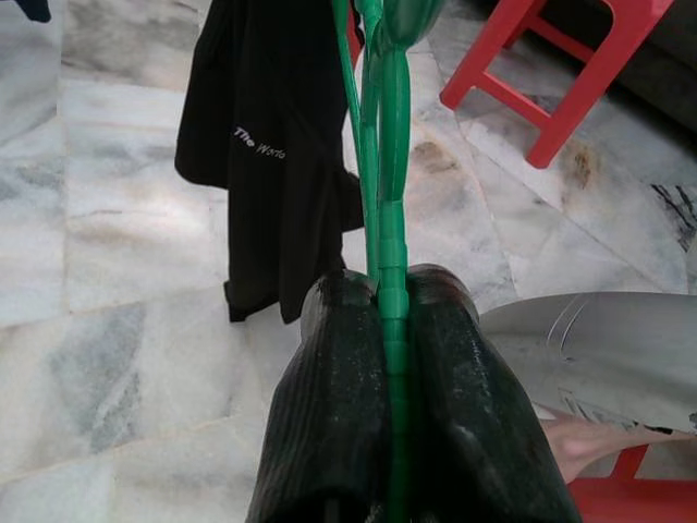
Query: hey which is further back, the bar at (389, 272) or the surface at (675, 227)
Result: surface at (675, 227)
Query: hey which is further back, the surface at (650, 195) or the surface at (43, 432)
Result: surface at (650, 195)
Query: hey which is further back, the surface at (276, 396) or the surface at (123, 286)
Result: surface at (123, 286)
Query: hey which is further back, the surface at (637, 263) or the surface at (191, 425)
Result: surface at (637, 263)
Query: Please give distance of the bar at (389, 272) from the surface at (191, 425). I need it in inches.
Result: 30.2
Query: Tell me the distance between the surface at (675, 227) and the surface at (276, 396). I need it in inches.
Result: 54.0
